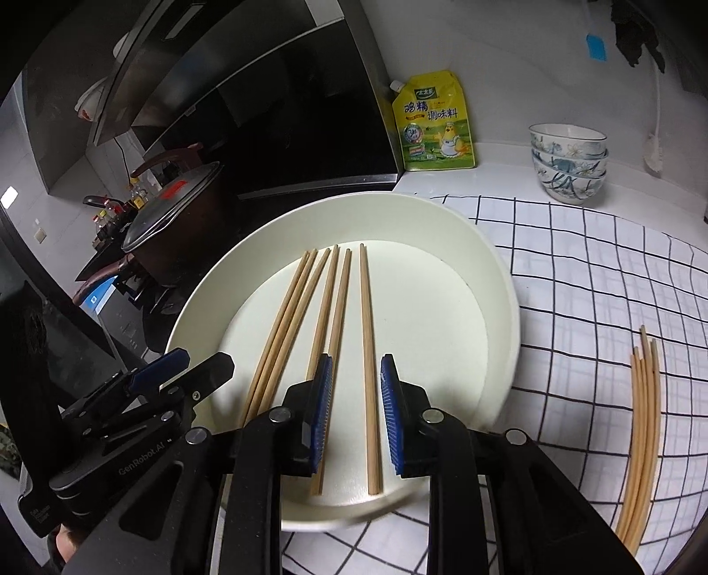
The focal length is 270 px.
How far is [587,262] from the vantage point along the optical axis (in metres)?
0.214

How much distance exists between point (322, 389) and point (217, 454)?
0.045m

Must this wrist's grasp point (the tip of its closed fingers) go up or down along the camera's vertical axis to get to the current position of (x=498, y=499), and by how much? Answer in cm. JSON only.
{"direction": "down", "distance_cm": 1.9}

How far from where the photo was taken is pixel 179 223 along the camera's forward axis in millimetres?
267

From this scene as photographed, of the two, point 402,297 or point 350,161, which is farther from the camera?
point 350,161

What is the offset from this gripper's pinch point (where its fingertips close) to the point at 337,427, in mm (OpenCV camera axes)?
(-14, 54, 53)

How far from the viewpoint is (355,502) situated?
0.142 m

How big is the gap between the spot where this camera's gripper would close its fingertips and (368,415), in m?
0.066

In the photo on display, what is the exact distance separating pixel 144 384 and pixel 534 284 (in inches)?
13.68

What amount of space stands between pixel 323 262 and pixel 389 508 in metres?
0.247

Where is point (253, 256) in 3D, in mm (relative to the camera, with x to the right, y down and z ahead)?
(-117, -52, 296)

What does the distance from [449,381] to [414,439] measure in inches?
4.62

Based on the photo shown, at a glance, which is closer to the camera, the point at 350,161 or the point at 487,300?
the point at 487,300

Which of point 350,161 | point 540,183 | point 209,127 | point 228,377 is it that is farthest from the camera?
point 209,127

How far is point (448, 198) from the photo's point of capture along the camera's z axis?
0.330 meters

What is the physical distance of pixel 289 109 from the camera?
0.391m

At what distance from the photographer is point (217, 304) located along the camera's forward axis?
0.276 meters

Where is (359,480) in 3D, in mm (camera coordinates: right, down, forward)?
(2, 118, 152)

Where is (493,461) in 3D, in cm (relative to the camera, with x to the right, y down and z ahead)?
(4.1, 4.7, 6.3)

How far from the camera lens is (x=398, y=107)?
37.4 cm

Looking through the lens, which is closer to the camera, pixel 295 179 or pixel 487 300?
pixel 487 300

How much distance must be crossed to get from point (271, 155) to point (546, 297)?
55.4 centimetres

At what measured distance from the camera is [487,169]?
0.382 metres

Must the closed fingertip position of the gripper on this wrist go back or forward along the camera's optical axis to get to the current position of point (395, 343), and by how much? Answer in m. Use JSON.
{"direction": "forward", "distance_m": 0.084}

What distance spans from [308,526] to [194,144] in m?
0.454

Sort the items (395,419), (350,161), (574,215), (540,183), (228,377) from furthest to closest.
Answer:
(350,161)
(540,183)
(574,215)
(228,377)
(395,419)

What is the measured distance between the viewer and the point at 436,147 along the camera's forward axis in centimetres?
39.1
